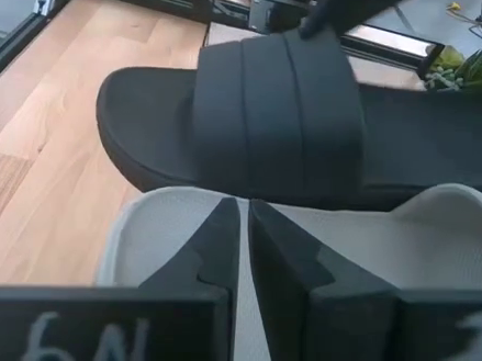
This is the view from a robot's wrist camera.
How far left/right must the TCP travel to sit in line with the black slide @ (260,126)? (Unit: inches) Right by 0.5 inches.
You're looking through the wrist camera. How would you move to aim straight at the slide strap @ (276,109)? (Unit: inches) Right by 0.7 inches / up by 0.9 inches.
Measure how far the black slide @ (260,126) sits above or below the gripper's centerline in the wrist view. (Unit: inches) Up by 0.7 inches.
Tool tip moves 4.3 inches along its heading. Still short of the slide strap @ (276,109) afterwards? No.
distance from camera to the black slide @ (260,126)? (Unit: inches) About 5.9 inches.
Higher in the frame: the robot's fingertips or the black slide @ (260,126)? The black slide @ (260,126).
